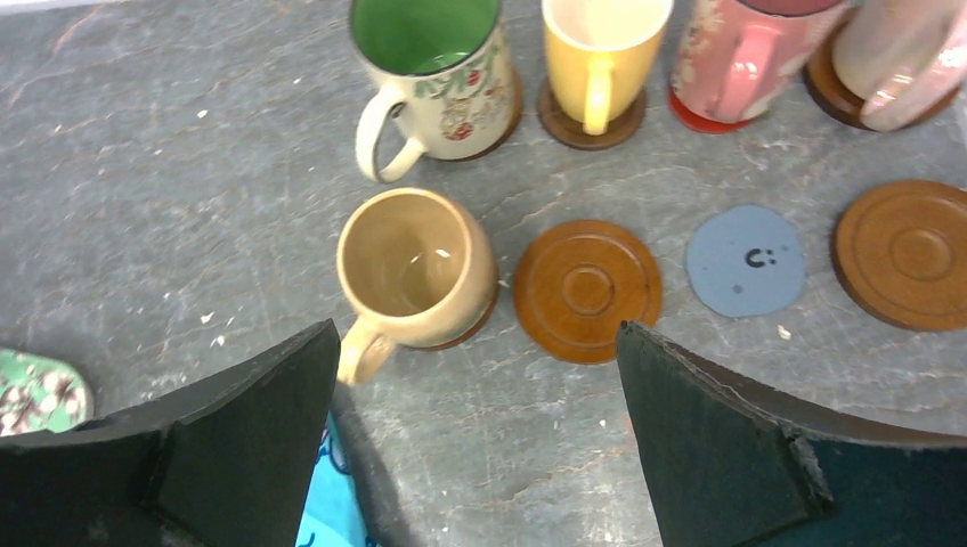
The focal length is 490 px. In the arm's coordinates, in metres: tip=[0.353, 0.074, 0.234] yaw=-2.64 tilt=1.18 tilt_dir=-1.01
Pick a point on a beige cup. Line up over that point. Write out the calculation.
Beige cup: at (414, 256)
Spot straight below the gripper: (521, 385)
Offset right in the image ≈ -0.079 m
Offset up in the image ≈ 0.097 m
Image right, in the arm's axes = (cos(yaw), sin(yaw)) = (cos(-2.64), sin(-2.64)) = (-0.877, -0.481)
Image up, in the arm's axes = (-sin(yaw), cos(yaw)) = (0.481, -0.877)
Move = offset right × image right + offset up × image up = -0.079 × (-0.877, -0.481) + 0.097 × (0.481, -0.877) = (0.116, -0.047) m
New position = tip + move = (0.353, 0.074) + (0.116, -0.047) = (0.469, 0.027) m
Distance to move = √(0.116² + (-0.047)²) = 0.125 m
Lined up before moving (within 0.02 m)? 0.125 ≥ 0.02, so no
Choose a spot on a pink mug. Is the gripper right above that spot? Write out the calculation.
Pink mug: at (750, 39)
Spot straight below the gripper: (521, 385)
Offset right in the image ≈ 0.146 m
Offset up in the image ≈ 0.188 m
Image right, in the arm's axes = (cos(yaw), sin(yaw)) = (cos(-2.64), sin(-2.64)) = (-0.877, -0.481)
Image up, in the arm's axes = (-sin(yaw), cos(yaw)) = (0.481, -0.877)
Move = offset right × image right + offset up × image up = 0.146 × (-0.877, -0.481) + 0.188 × (0.481, -0.877) = (-0.038, -0.235) m
New position = tip + move = (0.353, 0.074) + (-0.038, -0.235) = (0.315, -0.161) m
Distance to move = √((-0.038)² + (-0.235)²) = 0.238 m
Lined up (within 0.02 m)? 0.238 ≥ 0.02, so no
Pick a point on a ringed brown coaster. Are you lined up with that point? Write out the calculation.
Ringed brown coaster: at (901, 228)
Spot straight below the gripper: (521, 385)
Offset right in the image ≈ 0.273 m
Offset up in the image ≈ 0.105 m
Image right, in the arm's axes = (cos(yaw), sin(yaw)) = (cos(-2.64), sin(-2.64)) = (-0.877, -0.481)
Image up, in the arm's axes = (-sin(yaw), cos(yaw)) = (0.481, -0.877)
Move = offset right × image right + offset up × image up = 0.273 × (-0.877, -0.481) + 0.105 × (0.481, -0.877) = (-0.189, -0.223) m
New position = tip + move = (0.353, 0.074) + (-0.189, -0.223) = (0.164, -0.149) m
Distance to move = √((-0.189)² + (-0.223)²) = 0.292 m
Lined up (within 0.02 m)? 0.292 ≥ 0.02, so no
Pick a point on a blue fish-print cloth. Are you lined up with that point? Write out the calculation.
Blue fish-print cloth: at (333, 509)
Spot straight below the gripper: (521, 385)
Offset right in the image ≈ -0.118 m
Offset up in the image ≈ -0.080 m
Image right, in the arm's axes = (cos(yaw), sin(yaw)) = (cos(-2.64), sin(-2.64)) = (-0.877, -0.481)
Image up, in the arm's axes = (-sin(yaw), cos(yaw)) = (0.481, -0.877)
Move = offset right × image right + offset up × image up = -0.118 × (-0.877, -0.481) + (-0.080) × (0.481, -0.877) = (0.065, 0.127) m
New position = tip + move = (0.353, 0.074) + (0.065, 0.127) = (0.418, 0.201) m
Distance to move = √(0.065² + 0.127²) = 0.143 m
Lined up (within 0.02 m)? 0.143 ≥ 0.02, so no
